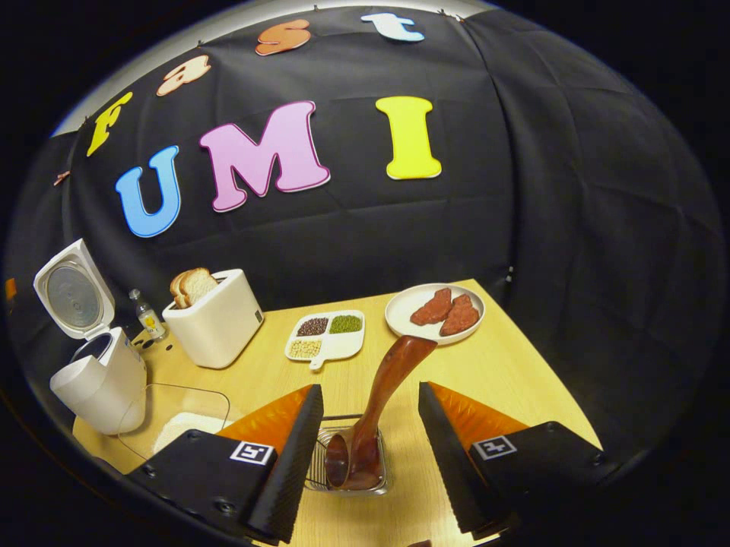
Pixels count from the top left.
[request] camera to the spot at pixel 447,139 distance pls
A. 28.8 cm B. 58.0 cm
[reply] B
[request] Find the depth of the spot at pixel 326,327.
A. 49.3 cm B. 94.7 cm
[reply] A
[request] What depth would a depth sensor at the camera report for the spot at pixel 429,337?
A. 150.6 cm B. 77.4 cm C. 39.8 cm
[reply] C
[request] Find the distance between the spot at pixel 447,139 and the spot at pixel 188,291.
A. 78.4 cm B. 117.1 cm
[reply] A
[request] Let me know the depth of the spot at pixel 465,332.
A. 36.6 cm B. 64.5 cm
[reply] A
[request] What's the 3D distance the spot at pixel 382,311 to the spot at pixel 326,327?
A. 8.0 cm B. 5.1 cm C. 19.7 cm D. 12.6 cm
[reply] D
